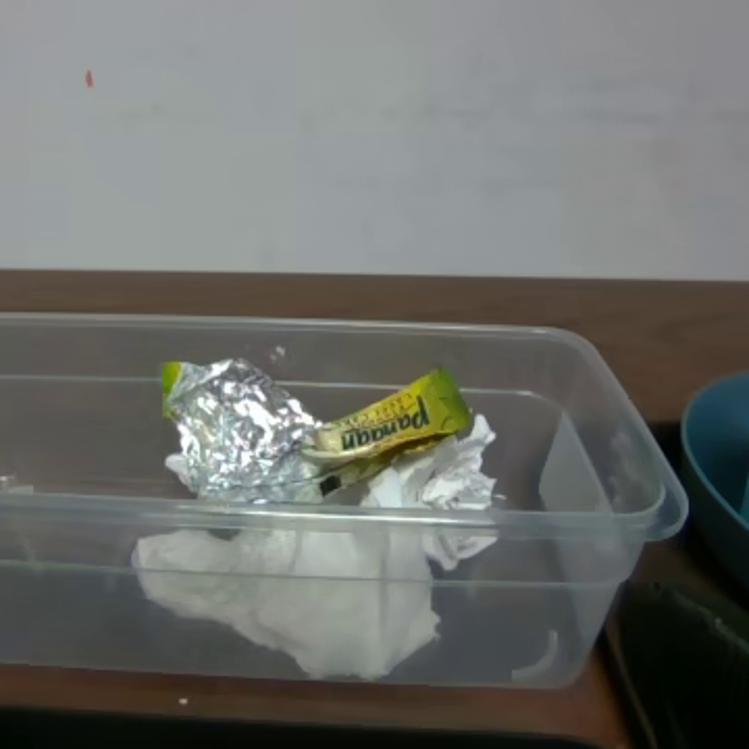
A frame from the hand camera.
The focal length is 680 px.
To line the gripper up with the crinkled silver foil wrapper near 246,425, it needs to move 2.5 cm left.
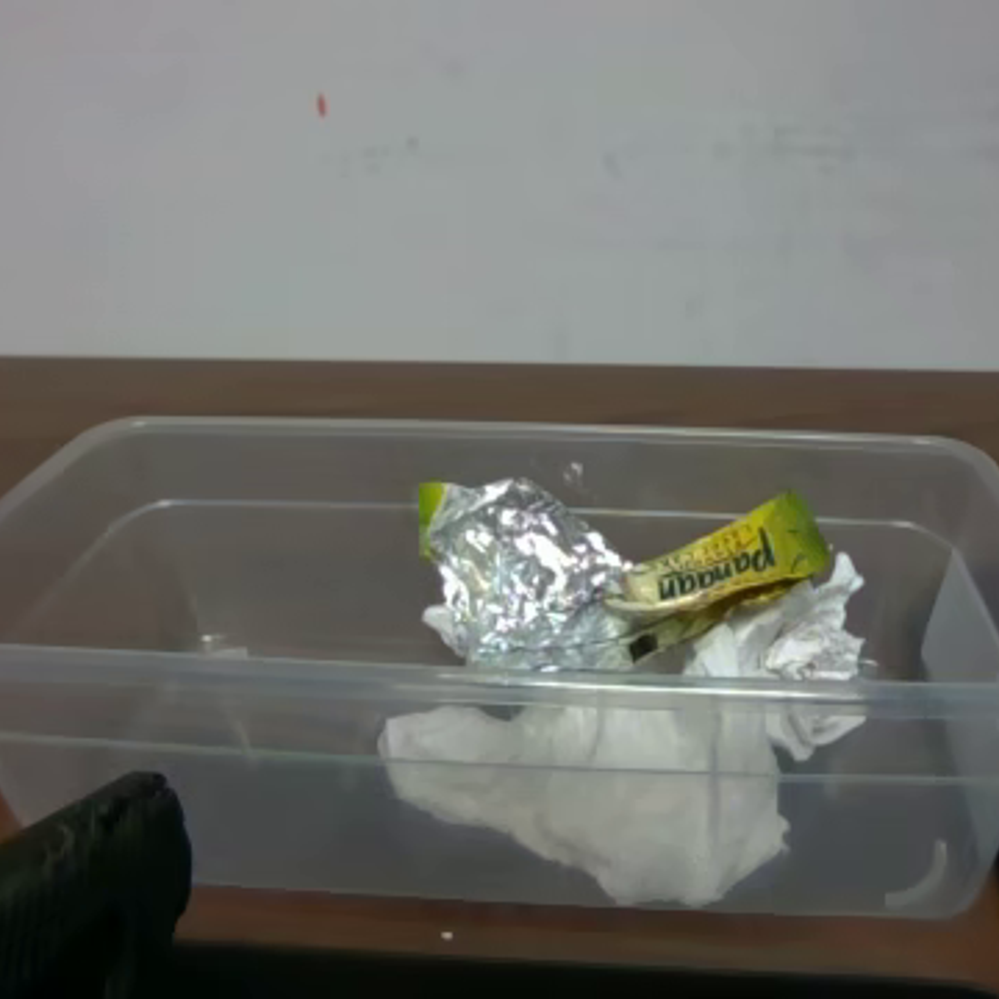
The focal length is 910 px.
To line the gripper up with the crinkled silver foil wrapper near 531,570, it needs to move 2.5 cm left.
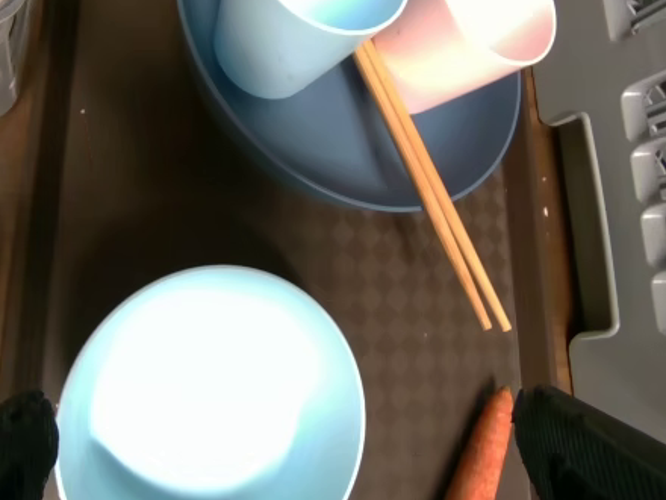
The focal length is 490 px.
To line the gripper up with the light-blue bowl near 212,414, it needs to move 3.1 cm left.
